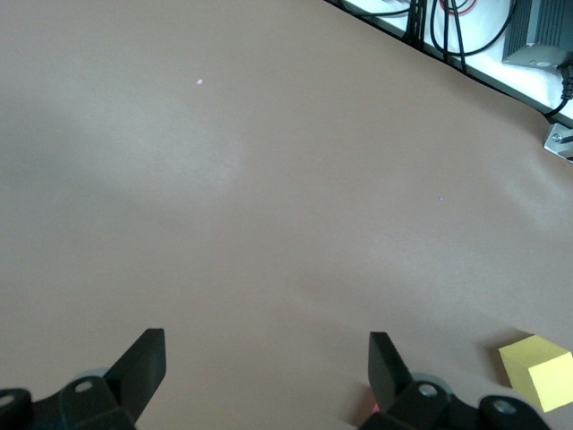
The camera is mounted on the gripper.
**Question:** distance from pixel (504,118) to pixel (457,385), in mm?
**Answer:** 393 mm

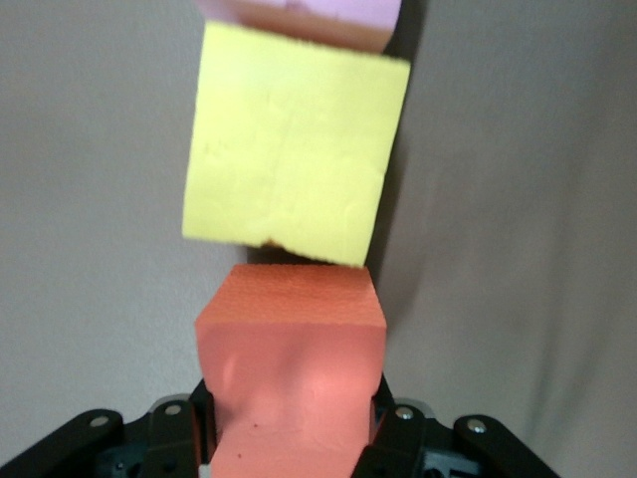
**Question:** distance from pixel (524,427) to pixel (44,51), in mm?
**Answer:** 287 mm

